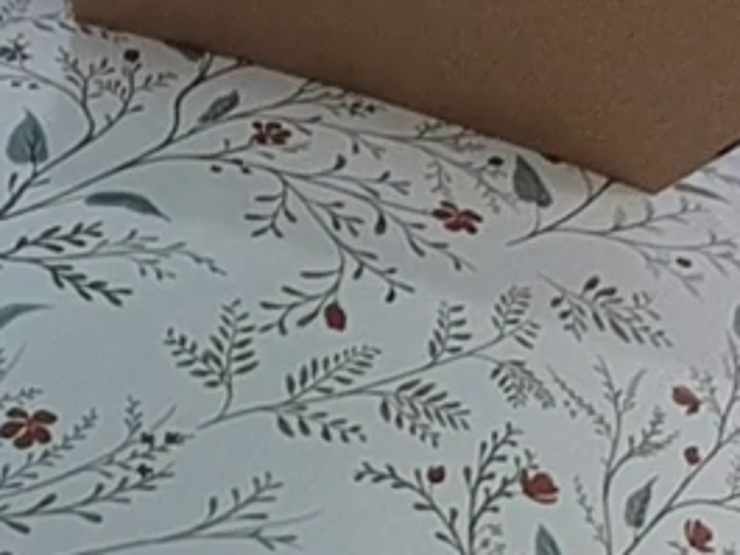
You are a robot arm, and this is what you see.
### Distance from camera to the spot at pixel [504, 528]: does it exceed 500 mm? Reply YES or NO.
NO.

### what depth is the spot at pixel [587, 202] at
Tell me briefly.
About 389 mm.

### Compute the norm of the vector from the spot at pixel [504, 528] to the spot at pixel [361, 403]. Tell me briefly.
It's about 54 mm.

### Could you estimate how far the spot at pixel [361, 403] is from the camera? Tell me briefly.
Maybe 271 mm.

### What's the distance to the spot at pixel [339, 500] from the camera position? Tell me briefly.
Somewhere near 243 mm.

### Looking at this photo, what's the depth of the spot at pixel [495, 224]? Tell me briefly.
That's 356 mm.

